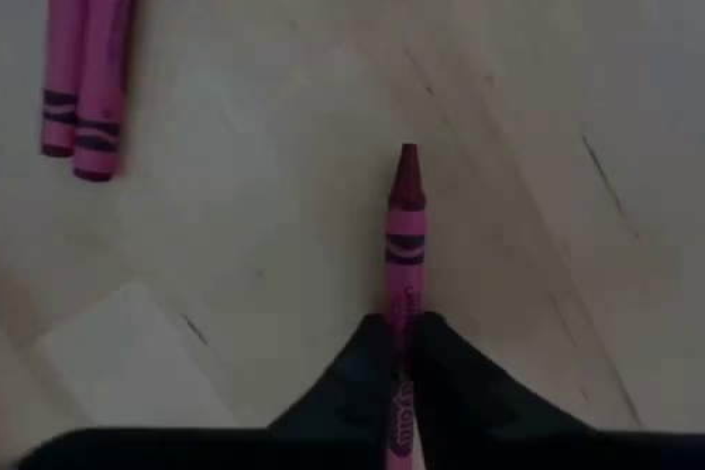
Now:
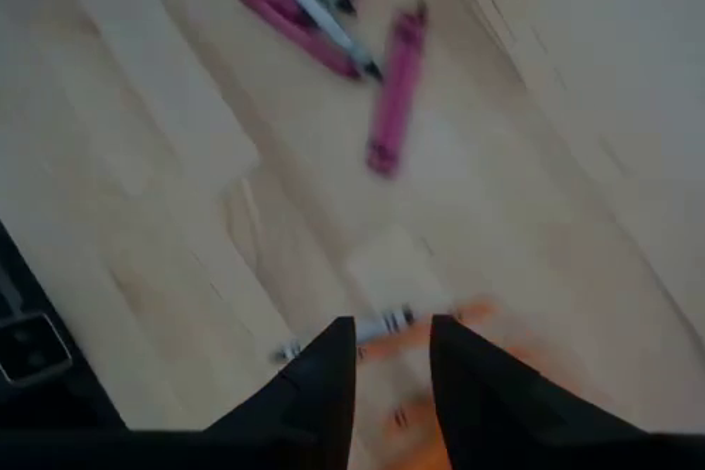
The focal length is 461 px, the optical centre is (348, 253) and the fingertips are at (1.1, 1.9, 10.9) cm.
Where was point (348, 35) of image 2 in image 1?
out of view
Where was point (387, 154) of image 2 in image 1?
[88, 123]
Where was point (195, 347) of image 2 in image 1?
out of view
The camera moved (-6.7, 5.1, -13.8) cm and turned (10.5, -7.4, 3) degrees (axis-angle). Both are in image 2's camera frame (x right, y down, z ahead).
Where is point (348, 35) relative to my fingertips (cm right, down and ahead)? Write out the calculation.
Match in image 1: out of view, so can't triangulate
Estimated depth ~ 25.1 cm
Right of the camera = (x - centre x) * depth / focal length = (348 - 348) * 25.1 / 461 = 0.0 cm
Down from the camera = (y - centre y) * depth / focal length = (35 - 253) * 25.1 / 461 = -11.9 cm
Offset = (right, down, depth) - fingertips = (0.0, -11.9, 25.1) - (1.1, 1.9, 10.9) = (-1.1, -13.8, 14.2) cm
Between the fingers? no
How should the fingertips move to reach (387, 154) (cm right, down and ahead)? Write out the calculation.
Match in image 1: (88, 123)
Lens distortion: small
With the camera's turn undone = (88, 123) rotated by (-10.5, 7.4, -3) degrees = (164, 227)
Disparity in x = 164 - 387 = -223 px
Pixels from centre = 164 - 348 = -184 px
Depth = (focal length * move right - pixels from centre * move ahead) / disparity = (461 * (-6.7) - (-184) * (-13.8)) / (-223) = (-3088.7 - 2539.2) / (-223) = -5627.9 / (-223) = 25.2 cm
Right of the camera = (x - centre x) * depth / focal length = (387 - 348) * 25.2 / 461 = 2.1 cm
Down from the camera = (y - centre y) * depth / focal length = (154 - 253) * 25.2 / 461 = -5.4 cm
Offset = (right, down, depth) - fingertips = (2.1, -5.4, 25.2) - (1.1, 1.9, 10.9) = (1.0, -7.3, 14.3) cm
Between the fingers? no
